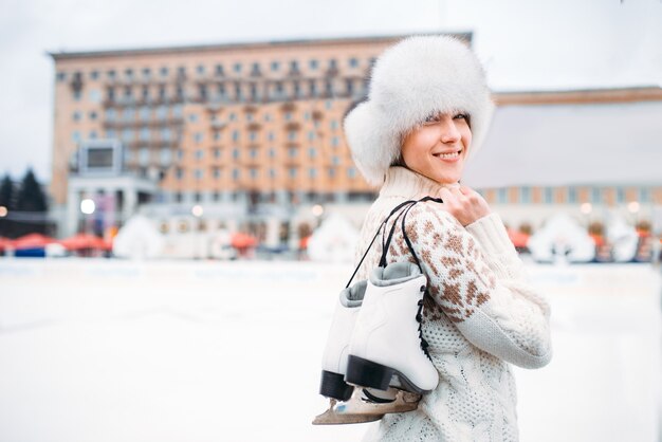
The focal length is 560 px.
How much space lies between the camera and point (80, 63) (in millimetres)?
44219

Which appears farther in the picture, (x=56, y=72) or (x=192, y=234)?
(x=56, y=72)

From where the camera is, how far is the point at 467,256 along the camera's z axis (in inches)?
34.3

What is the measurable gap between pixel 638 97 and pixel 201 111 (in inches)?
1673

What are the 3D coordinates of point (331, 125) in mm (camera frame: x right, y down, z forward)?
(39, -6971, 40500)

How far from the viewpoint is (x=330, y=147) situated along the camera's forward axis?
1597 inches

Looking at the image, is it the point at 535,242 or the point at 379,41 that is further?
the point at 379,41

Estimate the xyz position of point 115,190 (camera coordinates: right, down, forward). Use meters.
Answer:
(-14.98, -2.10, 38.72)

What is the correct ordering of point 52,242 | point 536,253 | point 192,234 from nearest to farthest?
point 536,253
point 52,242
point 192,234

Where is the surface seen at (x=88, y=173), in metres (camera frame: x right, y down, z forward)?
(-16.56, -3.21, 37.94)

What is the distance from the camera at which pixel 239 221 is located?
39.0m

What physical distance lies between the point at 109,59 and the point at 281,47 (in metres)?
14.0

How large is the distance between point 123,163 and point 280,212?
39.9 ft

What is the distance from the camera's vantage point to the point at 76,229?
127 ft

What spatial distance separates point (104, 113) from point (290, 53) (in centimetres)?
1574

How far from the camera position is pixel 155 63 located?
42.9 m

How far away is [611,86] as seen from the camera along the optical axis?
157 centimetres

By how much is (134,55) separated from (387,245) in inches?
1845

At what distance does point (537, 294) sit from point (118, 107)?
4715 centimetres

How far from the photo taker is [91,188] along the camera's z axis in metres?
38.3

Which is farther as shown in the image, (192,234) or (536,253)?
(192,234)

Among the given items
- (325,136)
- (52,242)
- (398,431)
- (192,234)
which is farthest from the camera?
(325,136)

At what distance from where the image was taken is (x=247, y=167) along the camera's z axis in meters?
41.4
